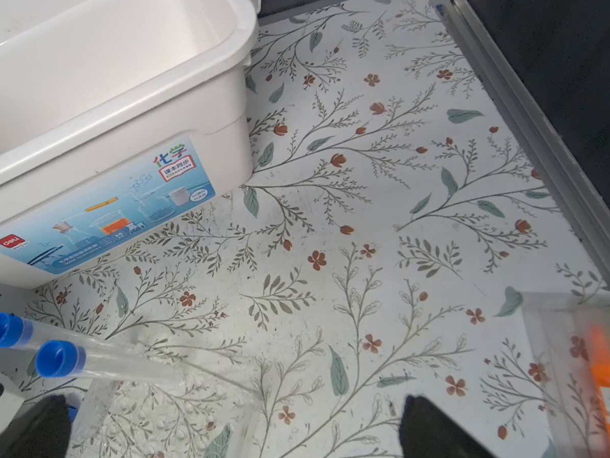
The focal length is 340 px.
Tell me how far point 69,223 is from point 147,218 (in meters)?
0.069

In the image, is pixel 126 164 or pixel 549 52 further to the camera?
pixel 549 52

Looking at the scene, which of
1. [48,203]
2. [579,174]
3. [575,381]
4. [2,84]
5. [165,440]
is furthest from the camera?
[579,174]

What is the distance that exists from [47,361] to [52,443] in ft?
0.276

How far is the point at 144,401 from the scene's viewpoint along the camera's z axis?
27.9 centimetres

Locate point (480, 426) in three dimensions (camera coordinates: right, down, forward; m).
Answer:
(0.119, 0.131, 0.278)

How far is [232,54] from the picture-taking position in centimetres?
19.7

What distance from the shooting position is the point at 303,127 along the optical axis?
0.387m

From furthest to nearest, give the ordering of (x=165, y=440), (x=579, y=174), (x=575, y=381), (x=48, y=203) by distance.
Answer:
1. (x=579, y=174)
2. (x=575, y=381)
3. (x=165, y=440)
4. (x=48, y=203)

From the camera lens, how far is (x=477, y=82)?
401 millimetres

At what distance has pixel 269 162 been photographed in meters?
0.370

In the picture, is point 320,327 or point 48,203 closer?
point 48,203

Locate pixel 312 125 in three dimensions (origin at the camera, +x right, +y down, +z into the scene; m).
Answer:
(0.003, -0.108, 0.387)

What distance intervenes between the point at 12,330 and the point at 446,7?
55.3 centimetres

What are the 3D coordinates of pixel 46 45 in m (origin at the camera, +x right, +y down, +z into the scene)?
(-0.273, -0.182, 0.311)

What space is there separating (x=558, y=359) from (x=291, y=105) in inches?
12.39

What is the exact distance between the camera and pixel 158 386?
0.929 feet

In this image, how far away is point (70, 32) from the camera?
314mm

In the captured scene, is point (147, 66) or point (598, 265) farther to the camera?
point (147, 66)

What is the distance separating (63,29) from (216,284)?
0.296 metres

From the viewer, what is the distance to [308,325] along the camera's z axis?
1.000ft

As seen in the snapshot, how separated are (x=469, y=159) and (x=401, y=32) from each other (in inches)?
6.97

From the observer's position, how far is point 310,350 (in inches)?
11.69
